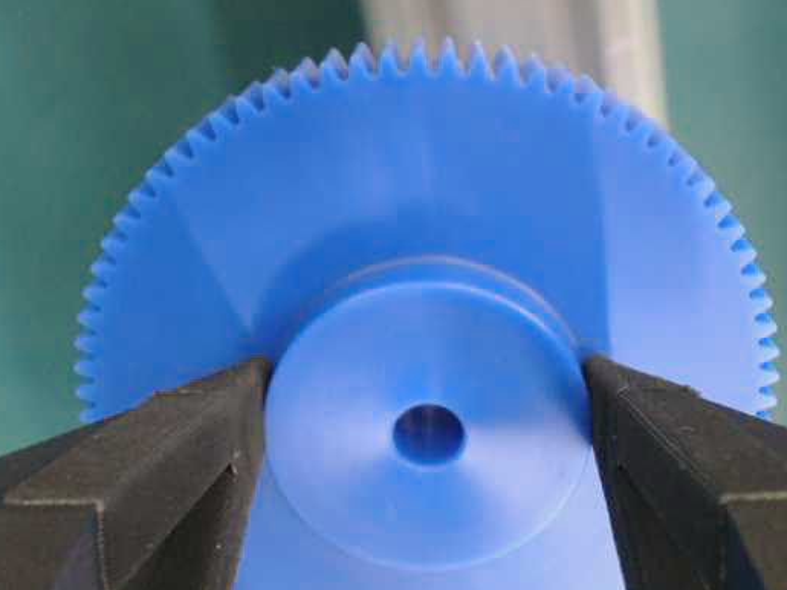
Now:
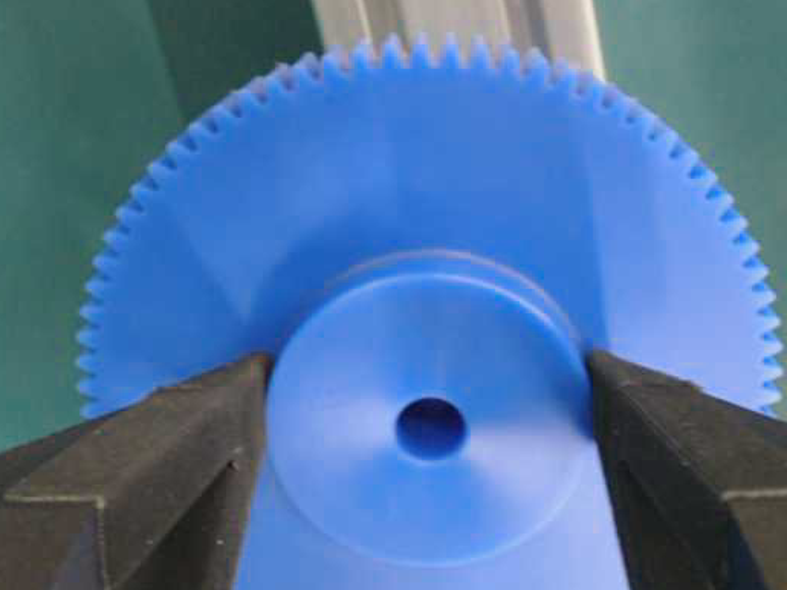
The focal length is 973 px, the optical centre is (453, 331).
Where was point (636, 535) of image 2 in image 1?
on the gripper
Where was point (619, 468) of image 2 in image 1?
on the gripper
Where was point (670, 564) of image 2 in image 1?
on the gripper
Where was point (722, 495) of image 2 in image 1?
on the gripper
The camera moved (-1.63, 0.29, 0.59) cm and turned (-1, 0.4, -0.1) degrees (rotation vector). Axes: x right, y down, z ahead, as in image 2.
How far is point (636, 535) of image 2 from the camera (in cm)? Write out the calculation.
Same point in image 1: it moves with the camera, so can't triangulate
Depth: about 14.1 cm
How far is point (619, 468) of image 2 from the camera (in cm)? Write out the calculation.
Same point in image 1: it moves with the camera, so can't triangulate
Depth: about 14.7 cm
